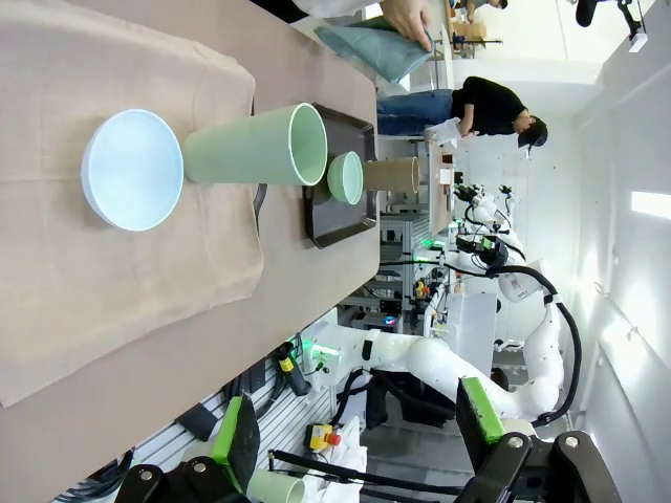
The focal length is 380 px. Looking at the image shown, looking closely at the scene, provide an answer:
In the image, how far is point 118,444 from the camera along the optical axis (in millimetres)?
381

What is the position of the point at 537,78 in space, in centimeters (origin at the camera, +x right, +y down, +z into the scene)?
(255.9, -223.2, 382.8)

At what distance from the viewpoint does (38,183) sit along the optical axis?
27.0 cm

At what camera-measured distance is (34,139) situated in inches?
10.15

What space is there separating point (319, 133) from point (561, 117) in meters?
5.385

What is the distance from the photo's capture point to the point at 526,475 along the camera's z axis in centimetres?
8.4

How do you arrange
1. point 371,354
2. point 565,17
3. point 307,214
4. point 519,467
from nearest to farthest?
point 519,467
point 307,214
point 371,354
point 565,17

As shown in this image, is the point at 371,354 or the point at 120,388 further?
the point at 371,354

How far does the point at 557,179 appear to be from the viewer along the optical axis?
14.644 feet

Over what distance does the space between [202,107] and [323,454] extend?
1.146 meters

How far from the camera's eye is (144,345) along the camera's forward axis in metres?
0.434

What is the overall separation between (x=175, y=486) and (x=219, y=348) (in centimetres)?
54.4

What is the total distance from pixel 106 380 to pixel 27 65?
1.126 feet

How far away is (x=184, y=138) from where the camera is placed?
1.475 ft

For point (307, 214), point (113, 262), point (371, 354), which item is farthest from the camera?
point (371, 354)

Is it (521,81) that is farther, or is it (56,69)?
(521,81)

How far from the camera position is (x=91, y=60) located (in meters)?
0.296

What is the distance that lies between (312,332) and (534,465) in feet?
3.552

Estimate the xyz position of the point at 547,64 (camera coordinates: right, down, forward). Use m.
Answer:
(2.711, -2.420, 3.742)

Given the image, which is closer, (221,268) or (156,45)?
(156,45)

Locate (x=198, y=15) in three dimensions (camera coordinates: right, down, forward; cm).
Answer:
(-19.0, -35.6, 45.3)

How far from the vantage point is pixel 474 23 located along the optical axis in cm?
392.1

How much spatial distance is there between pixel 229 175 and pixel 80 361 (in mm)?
270
